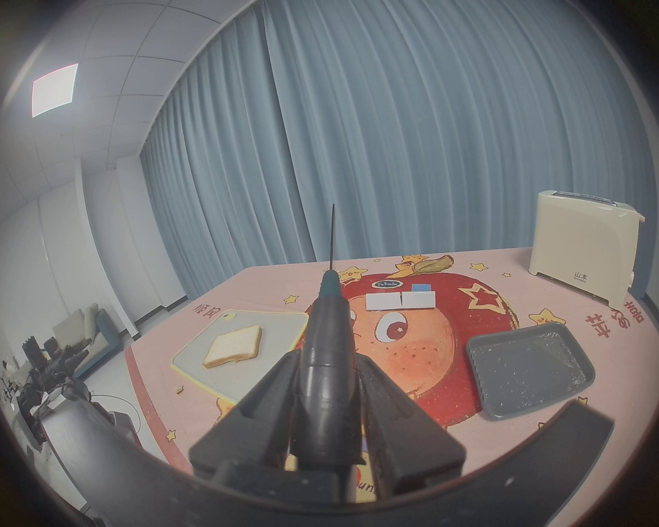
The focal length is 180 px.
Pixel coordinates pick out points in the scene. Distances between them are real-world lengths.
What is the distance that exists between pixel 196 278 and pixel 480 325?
2.958 metres

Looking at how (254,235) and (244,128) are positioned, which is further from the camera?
(254,235)

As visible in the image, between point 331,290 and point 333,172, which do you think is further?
point 333,172

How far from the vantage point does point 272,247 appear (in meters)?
1.366

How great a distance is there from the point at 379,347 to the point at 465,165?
95.3 cm

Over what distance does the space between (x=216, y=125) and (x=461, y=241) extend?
1.924 meters

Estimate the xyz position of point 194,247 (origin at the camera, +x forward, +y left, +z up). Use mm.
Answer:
(1927, 1708, 196)

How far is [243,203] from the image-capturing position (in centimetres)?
132.6

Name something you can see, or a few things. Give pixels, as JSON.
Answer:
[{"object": "dark grey rectangular tray", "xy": [527, 371]}]

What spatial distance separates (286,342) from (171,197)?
2689 millimetres

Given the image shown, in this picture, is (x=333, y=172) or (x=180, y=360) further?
(x=333, y=172)

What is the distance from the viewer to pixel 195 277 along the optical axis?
222.4 cm

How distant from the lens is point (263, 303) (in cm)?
42.3

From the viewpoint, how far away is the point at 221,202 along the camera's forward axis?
1.402 meters

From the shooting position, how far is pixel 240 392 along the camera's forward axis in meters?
0.191

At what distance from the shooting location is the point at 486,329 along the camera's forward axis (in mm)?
187

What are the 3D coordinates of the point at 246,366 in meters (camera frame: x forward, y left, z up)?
(0.234, 0.125, -0.157)

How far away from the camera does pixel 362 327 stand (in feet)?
0.886
